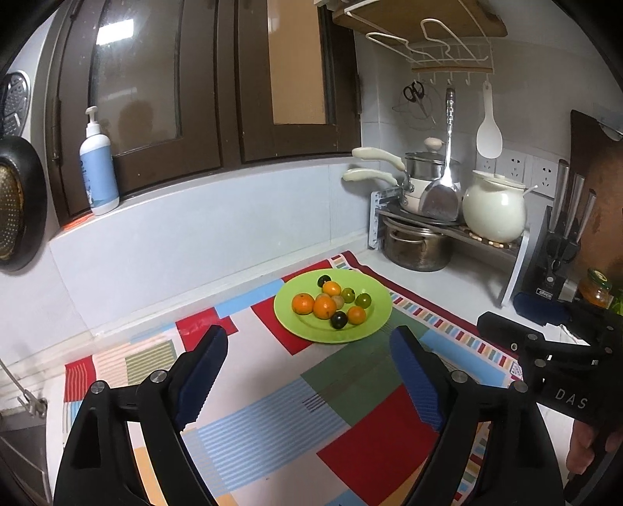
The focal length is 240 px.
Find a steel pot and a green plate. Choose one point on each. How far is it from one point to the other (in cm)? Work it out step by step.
Steel pot: pixel (416, 248), depth ≈ 51.7 cm
Green plate: pixel (308, 327), depth ≈ 39.2 cm
Difference in the image plane ≈ 28.9 cm
Depth difference = 51.7 - 39.2 = 12.5 cm
Total distance = sqrt(difference in the image plane^2 + depth difference^2) = sqrt(28.9^2 + 12.5^2) = 31.5 cm
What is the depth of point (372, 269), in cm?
55.9
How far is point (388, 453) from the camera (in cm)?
20.0
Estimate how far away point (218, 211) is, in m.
0.398
